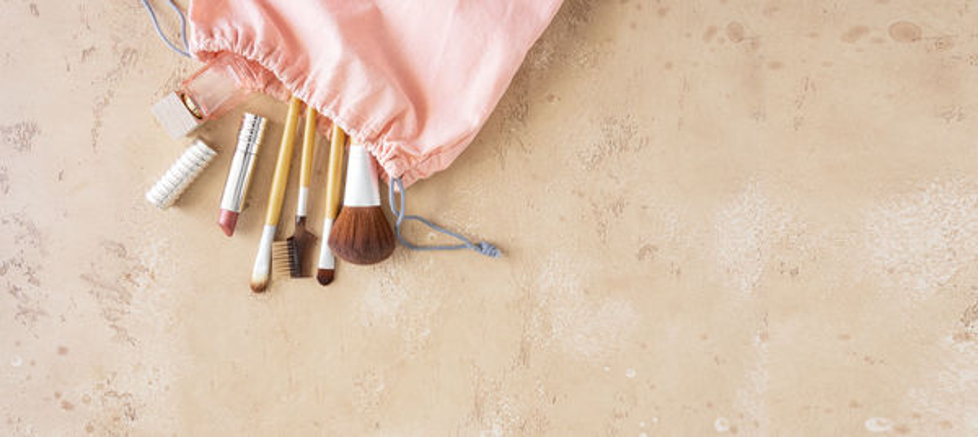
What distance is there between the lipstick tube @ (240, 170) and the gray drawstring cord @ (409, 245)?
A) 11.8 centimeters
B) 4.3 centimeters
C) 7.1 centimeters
A)
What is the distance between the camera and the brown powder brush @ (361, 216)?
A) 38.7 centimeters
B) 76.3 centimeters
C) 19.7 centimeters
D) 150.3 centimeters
A)
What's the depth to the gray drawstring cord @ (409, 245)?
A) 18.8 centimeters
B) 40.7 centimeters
B)
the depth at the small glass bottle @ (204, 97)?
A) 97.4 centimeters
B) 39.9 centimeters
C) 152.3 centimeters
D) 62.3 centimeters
B)
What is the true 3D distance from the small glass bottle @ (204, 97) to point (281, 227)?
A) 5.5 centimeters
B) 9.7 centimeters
B)
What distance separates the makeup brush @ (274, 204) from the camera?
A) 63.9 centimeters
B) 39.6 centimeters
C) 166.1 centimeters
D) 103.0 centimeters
B)
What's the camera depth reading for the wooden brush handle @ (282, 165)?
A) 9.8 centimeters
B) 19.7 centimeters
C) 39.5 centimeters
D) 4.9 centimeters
C)
